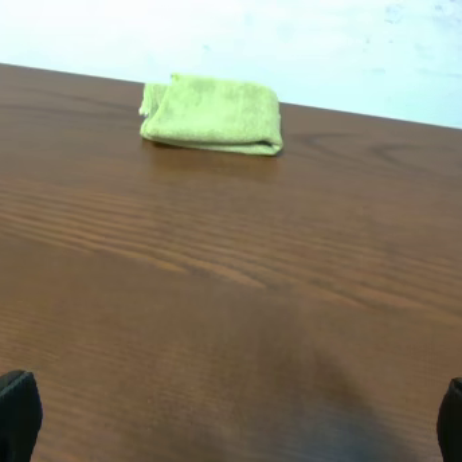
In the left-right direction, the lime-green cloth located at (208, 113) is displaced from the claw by 0.03 metres left.
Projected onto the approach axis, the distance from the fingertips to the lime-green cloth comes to 0.42 metres.
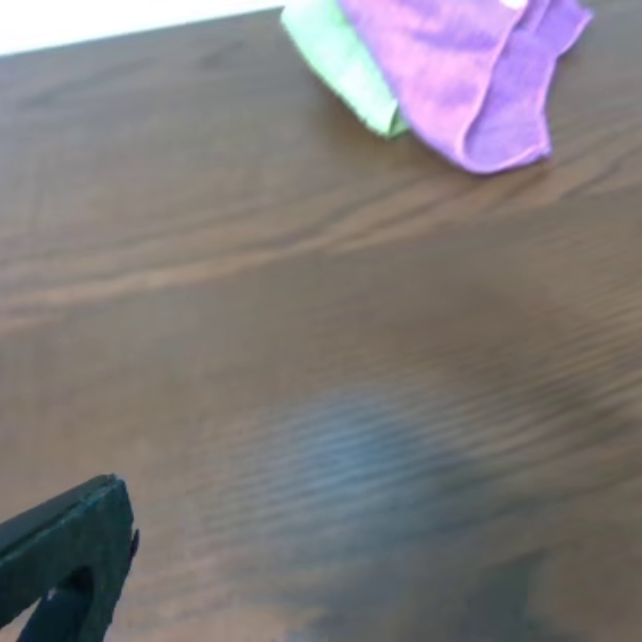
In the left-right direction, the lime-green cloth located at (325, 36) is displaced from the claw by 0.06 metres left.
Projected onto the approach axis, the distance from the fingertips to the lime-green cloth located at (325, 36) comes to 0.36 metres.
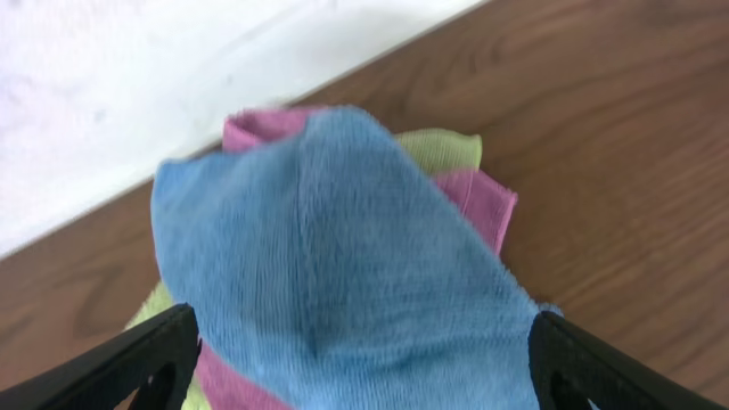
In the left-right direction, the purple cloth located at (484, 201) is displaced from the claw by 0.07 metres right.
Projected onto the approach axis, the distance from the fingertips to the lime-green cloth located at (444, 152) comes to 0.15 metres.
